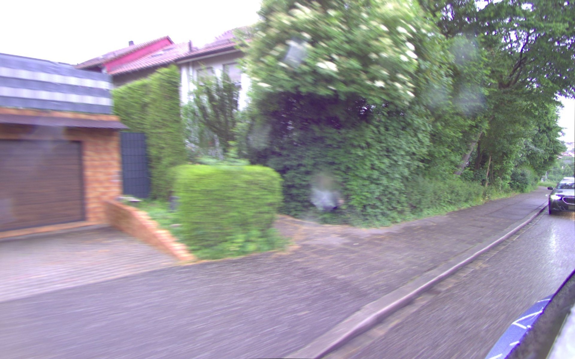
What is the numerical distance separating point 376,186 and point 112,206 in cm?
641

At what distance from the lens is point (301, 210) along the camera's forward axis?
8.08m

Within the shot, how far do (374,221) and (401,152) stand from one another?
172 cm

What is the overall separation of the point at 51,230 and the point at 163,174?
8.84 feet

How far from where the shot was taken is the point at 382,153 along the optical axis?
692 centimetres

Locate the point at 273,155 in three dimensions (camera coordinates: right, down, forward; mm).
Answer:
(-276, -566, 8349)

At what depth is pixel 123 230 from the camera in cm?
658

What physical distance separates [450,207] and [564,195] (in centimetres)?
552

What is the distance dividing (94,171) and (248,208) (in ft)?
16.4

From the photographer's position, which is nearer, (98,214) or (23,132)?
(23,132)

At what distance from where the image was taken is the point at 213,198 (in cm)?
448

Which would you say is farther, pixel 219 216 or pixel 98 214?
pixel 98 214

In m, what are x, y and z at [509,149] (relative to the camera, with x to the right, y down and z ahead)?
(14.16, -1.60, 18.61)

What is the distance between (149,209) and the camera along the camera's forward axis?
6.38m

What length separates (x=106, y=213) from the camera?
7.73 meters

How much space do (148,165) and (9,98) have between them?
3.25 m

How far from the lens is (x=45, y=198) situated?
7118mm

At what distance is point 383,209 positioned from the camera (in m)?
7.96

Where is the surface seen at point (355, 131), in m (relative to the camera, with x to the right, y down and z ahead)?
(1.57, -0.94, 6.54)

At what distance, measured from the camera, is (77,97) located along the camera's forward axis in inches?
285

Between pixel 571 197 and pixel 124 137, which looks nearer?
pixel 124 137

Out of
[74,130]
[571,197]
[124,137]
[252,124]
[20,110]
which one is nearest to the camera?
[20,110]

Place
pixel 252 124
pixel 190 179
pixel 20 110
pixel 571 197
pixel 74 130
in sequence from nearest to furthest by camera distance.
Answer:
pixel 190 179
pixel 20 110
pixel 74 130
pixel 252 124
pixel 571 197
